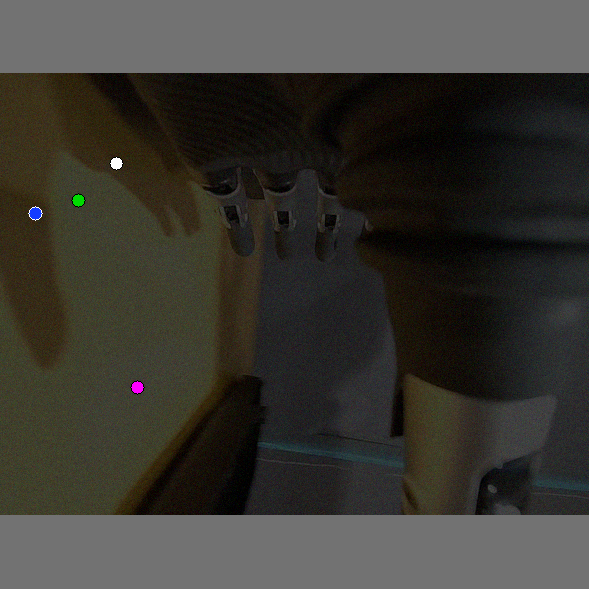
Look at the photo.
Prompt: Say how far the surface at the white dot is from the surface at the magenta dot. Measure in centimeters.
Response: roughly 8.7 cm

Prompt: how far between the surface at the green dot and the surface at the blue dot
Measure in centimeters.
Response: It comes to 1.4 cm.

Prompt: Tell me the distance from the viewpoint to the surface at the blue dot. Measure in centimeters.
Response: The depth is 7.0 cm.

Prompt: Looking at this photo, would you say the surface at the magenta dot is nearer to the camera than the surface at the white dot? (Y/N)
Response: N.

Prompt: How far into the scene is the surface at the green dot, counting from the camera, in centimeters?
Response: About 8.2 cm.

